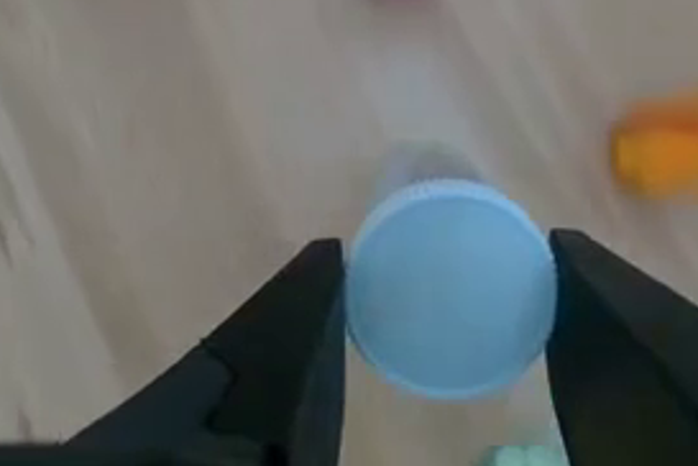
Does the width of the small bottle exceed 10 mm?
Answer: yes
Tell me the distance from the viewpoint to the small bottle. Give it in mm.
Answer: 95
